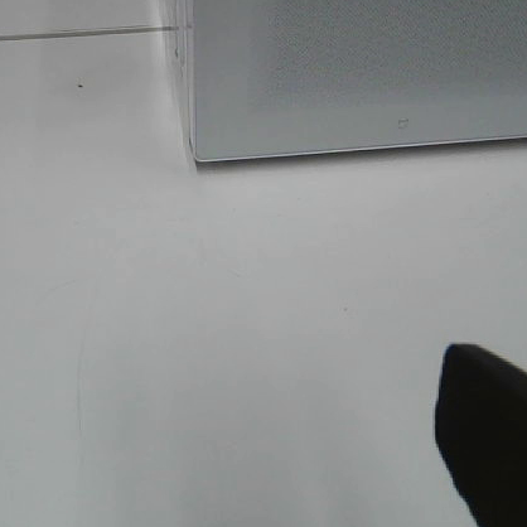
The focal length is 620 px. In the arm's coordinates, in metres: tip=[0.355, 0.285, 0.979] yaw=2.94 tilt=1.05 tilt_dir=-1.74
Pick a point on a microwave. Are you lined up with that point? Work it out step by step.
Microwave: pixel (290, 68)
Spot straight below the gripper: below the picture
Offset right in the picture ≈ 0.069 m
Offset up in the picture ≈ 0.362 m
Picture right, in the arm's axes = (cos(yaw), sin(yaw)) = (cos(2.94), sin(2.94)) = (-0.980, 0.200)
Picture up, in the arm's axes = (-sin(yaw), cos(yaw)) = (-0.200, -0.980)
Move = offset right × picture right + offset up × picture up = 0.069 × (-0.980, 0.200) + 0.362 × (-0.200, -0.980) = (-0.140, -0.341) m
Target = tip + move = (0.355, 0.285) + (-0.140, -0.341) = (0.215, -0.056) m
Length of the move = √((-0.140)² + (-0.341)²) = 0.369 m
Lined up (within 0.02 m)? 0.369 ≥ 0.02, so no
